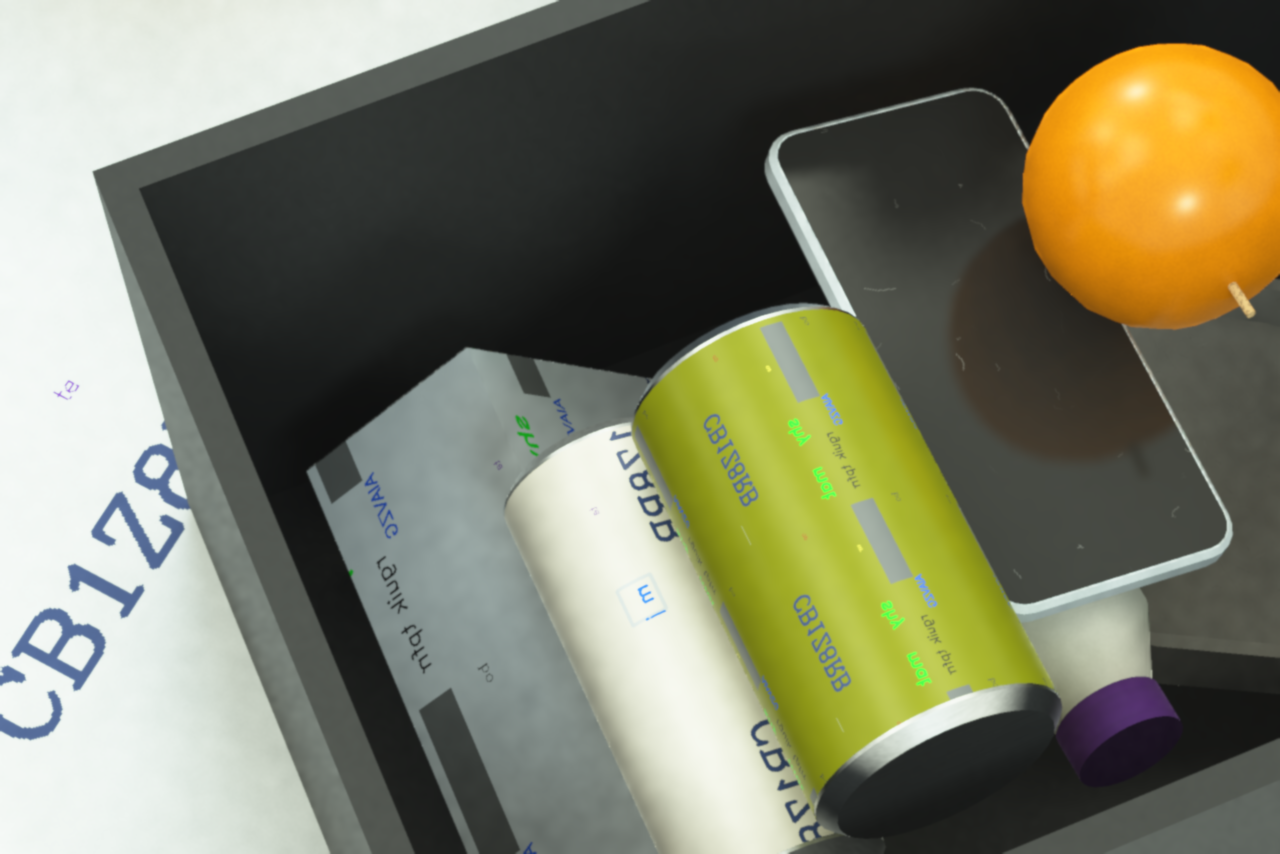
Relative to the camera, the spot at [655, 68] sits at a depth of 96.7 cm.
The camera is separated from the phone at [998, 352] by 95.6 cm.
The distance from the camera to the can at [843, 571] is 86.7 cm.
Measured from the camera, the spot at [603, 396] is 105.0 cm away.
